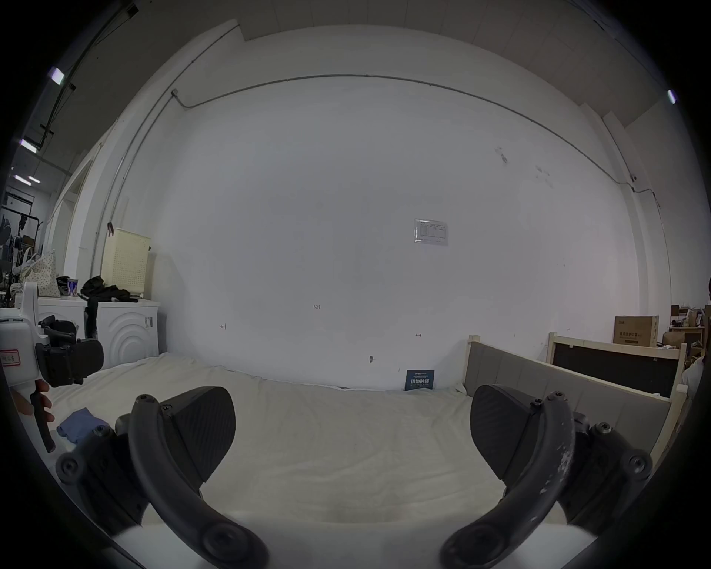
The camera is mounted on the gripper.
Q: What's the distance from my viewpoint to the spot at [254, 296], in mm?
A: 1220 millimeters
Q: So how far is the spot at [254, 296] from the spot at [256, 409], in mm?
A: 703 millimeters
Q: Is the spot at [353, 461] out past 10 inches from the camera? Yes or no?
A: yes
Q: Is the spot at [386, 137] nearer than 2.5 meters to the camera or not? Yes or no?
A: yes
